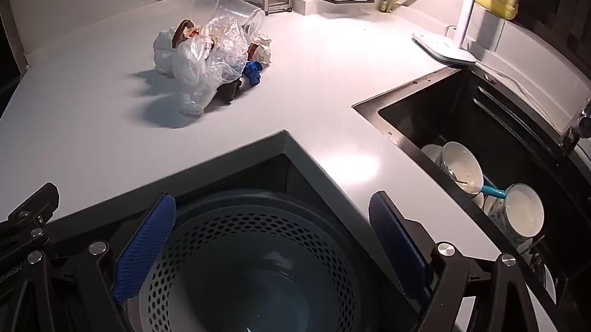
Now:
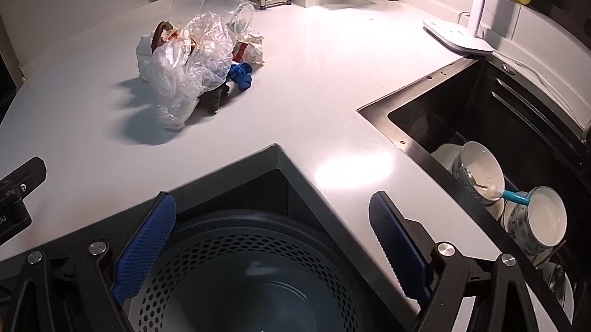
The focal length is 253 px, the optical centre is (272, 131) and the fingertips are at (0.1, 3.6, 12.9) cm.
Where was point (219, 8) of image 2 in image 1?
[233, 11]
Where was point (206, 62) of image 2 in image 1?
[225, 58]
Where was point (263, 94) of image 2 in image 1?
[270, 89]
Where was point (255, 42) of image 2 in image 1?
[264, 44]
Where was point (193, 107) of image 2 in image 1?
[212, 97]
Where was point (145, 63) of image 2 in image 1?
[164, 56]
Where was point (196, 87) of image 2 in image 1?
[217, 79]
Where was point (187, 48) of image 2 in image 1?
[208, 45]
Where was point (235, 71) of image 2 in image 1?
[249, 68]
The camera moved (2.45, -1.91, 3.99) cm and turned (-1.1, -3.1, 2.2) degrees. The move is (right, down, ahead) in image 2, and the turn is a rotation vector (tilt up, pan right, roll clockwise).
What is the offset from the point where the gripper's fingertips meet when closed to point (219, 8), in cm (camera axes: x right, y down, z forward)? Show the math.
Match in image 1: (233, 11)
Lens distortion: too large to triangulate
Estimated depth ≈ 27.0 cm
Right of the camera ≈ -6.3 cm
Down from the camera ≈ -14.7 cm
Offset = (right, down, depth) - fingertips = (-6.3, -14.7, 27.0) - (0.1, 3.6, 12.9) = (-6.4, -18.3, 14.1) cm
Between the fingers? no
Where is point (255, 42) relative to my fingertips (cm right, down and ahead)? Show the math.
Match in image 1: (264, 44)
Lens distortion: small
Corrected for the turn = (264, 44) rotated by (1.1, 3.1, -2.2) degrees = (274, 39)
Disparity in x = 274 - 255 = 19 px
Pixels from centre = 274 - 272 = 2 px
Depth = (focal length · move right - pixels from centre · move ahead) / disparity = (253 · 2.45 - 2 · 3.99) / 19 = (619.85 - 7.98) / 19 = 611.87 / 19 = 32.2 cm
Right of the camera ≈ -2.3 cm
Down from the camera ≈ -12.0 cm
Offset = (right, down, depth) - fingertips = (-2.3, -12.0, 32.2) - (0.1, 3.6, 12.9) = (-2.4, -15.6, 19.3) cm
Between the fingers? no
